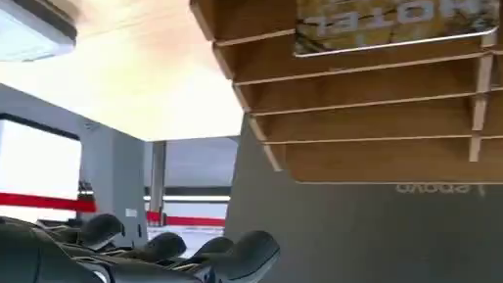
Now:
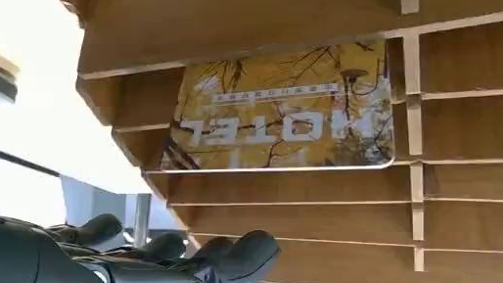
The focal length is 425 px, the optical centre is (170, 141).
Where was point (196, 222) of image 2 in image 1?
[272, 132]
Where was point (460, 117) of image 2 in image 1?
out of view
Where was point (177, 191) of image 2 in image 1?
[262, 100]
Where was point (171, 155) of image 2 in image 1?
[303, 43]
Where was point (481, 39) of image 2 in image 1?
out of view
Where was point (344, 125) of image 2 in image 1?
[452, 7]
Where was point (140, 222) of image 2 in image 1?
[156, 179]
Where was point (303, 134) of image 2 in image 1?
[417, 17]
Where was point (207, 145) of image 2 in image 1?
[333, 33]
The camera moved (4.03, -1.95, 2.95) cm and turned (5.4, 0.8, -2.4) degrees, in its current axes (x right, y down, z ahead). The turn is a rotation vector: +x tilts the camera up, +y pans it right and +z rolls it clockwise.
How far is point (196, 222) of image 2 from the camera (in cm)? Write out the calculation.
In image 1: (272, 132)
Lens distortion: small
Corrected for the turn = (272, 132) rotated by (-5.4, -0.8, 2.4) degrees = (265, 176)
Shift in x = 265 - 196 = 69 px
Pixels from centre = 265 - 170 = 95 px
Depth = (focal length * move right - pixels from centre * move ahead) / shift = (425 * 4.03 - 95 * 2.95) / 69 = (1712.75 - 280.25) / 69 = 1432.5 / 69 = 20.8 cm
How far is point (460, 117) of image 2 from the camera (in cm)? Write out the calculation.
In image 1: out of view, so can't triangulate
Depth: about 12.7 cm
